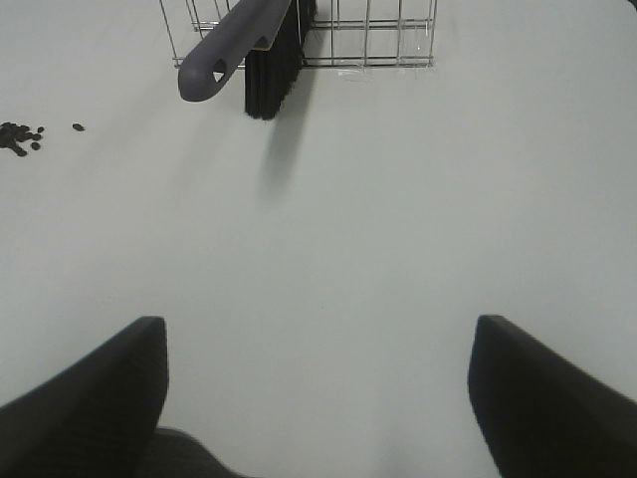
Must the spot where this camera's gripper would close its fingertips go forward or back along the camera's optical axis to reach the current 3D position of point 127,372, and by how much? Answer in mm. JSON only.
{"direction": "back", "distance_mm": 24}

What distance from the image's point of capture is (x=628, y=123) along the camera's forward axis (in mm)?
481

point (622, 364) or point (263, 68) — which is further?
point (263, 68)

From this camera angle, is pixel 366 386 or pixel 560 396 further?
pixel 366 386

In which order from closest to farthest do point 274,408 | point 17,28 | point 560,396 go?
point 560,396 → point 274,408 → point 17,28

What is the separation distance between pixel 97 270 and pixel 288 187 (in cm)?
17.5

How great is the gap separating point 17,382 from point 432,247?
0.323m

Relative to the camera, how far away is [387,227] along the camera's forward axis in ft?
1.380

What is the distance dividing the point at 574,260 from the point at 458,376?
0.455 feet

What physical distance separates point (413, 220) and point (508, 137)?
0.458ft

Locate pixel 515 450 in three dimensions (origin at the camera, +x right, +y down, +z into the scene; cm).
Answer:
(3.9, 4.5, 9.9)

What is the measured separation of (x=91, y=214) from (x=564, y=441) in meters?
0.444

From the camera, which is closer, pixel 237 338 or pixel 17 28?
pixel 237 338

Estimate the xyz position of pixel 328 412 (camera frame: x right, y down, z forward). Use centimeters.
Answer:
(0.7, 12.6, 33.0)

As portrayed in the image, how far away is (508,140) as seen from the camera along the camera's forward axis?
0.477 m

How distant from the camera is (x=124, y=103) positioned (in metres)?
0.548

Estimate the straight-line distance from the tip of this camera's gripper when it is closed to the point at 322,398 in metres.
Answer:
0.232

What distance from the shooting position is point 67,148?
0.507 m

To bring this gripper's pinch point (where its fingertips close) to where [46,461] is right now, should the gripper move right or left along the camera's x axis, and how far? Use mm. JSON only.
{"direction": "left", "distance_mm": 37}

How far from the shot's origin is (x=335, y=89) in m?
0.544

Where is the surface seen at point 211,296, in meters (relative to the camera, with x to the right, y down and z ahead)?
(-0.084, 0.058, 0.389)

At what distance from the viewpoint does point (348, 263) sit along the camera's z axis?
401mm

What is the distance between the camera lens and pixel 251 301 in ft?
1.262

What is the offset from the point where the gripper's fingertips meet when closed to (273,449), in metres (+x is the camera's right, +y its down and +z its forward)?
(-0.029, 0.113, 0.198)

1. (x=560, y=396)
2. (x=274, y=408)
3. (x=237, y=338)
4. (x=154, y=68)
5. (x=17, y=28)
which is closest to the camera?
(x=560, y=396)

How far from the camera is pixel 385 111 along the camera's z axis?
51.6 cm

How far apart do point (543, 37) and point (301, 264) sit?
0.408 meters
